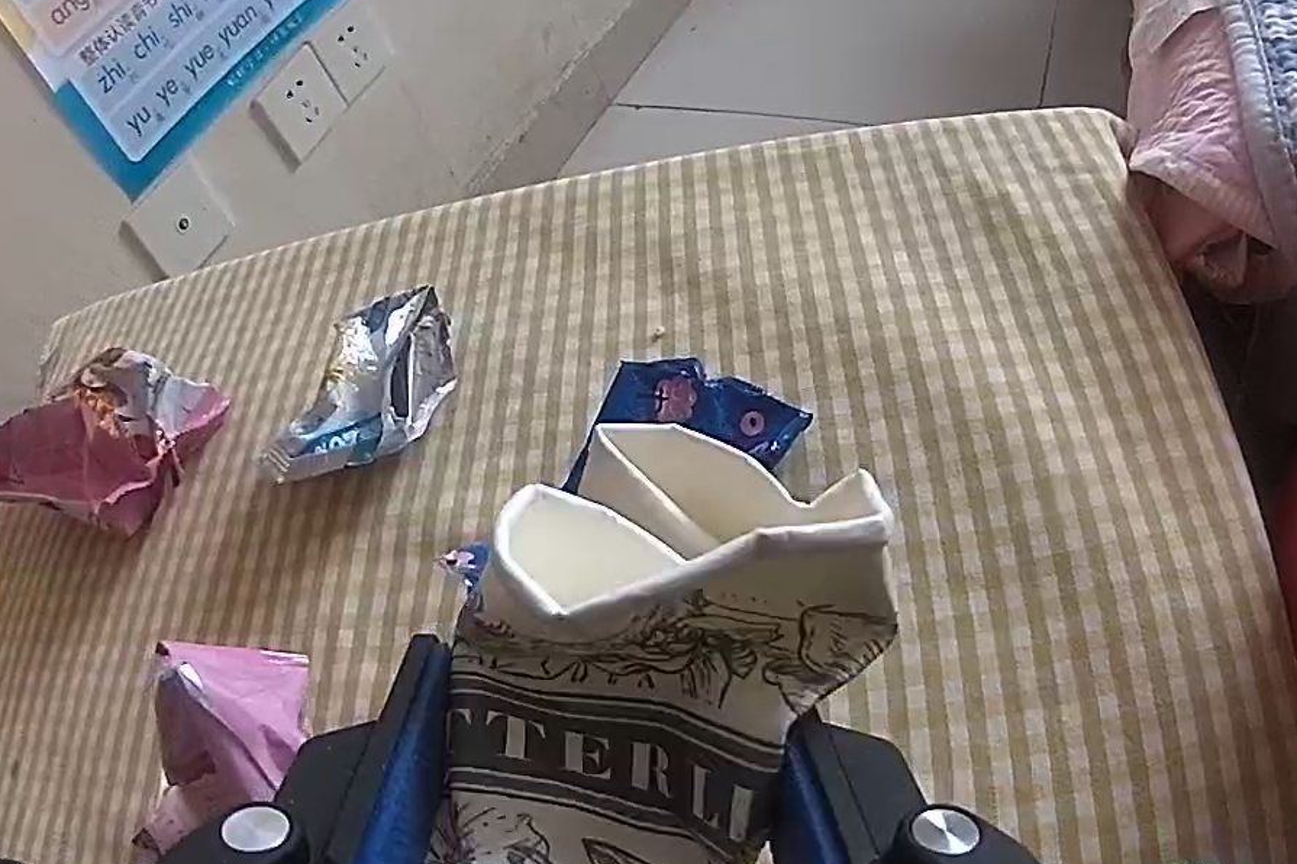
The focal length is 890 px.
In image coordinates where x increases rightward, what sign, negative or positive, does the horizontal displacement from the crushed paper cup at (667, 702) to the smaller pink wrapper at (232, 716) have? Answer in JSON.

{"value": "negative"}

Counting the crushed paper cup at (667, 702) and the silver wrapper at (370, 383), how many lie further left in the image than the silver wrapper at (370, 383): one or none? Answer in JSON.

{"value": "none"}

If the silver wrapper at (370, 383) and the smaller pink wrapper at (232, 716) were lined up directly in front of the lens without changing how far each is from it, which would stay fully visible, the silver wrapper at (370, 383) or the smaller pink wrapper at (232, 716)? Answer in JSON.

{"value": "the smaller pink wrapper"}

